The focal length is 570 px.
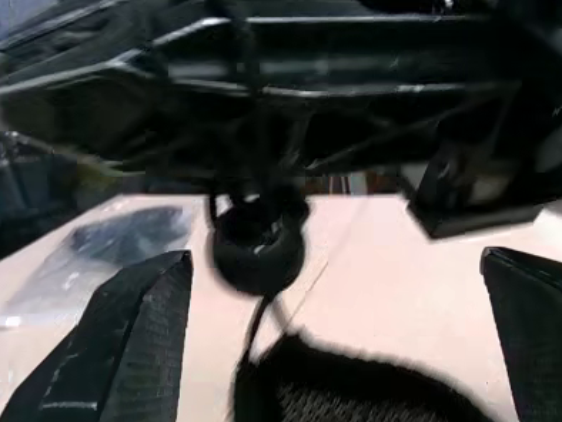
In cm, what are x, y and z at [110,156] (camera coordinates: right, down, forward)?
(-2.6, -0.8, 8.6)

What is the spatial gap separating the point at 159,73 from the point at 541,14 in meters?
0.061

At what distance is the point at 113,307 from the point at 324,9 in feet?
0.178

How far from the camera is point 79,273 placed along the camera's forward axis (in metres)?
0.608

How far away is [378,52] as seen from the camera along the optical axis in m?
0.085

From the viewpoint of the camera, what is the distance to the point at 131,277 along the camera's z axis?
0.268 feet

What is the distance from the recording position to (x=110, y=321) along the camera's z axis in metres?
0.071

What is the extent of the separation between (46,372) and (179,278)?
2.8 centimetres

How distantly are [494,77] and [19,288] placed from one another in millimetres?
597

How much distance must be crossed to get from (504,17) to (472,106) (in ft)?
0.050

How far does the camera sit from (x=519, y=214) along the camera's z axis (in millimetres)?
115

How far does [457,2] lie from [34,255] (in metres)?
0.670

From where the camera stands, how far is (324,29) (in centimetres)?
8.3

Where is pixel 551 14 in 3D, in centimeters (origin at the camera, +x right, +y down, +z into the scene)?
(4.3, -3.1, 8.9)

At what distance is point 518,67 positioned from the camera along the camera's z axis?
0.304ft

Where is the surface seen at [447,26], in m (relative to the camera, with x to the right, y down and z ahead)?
(0.026, -0.029, 0.088)

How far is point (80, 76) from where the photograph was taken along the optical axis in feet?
0.245

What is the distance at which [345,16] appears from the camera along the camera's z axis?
84mm
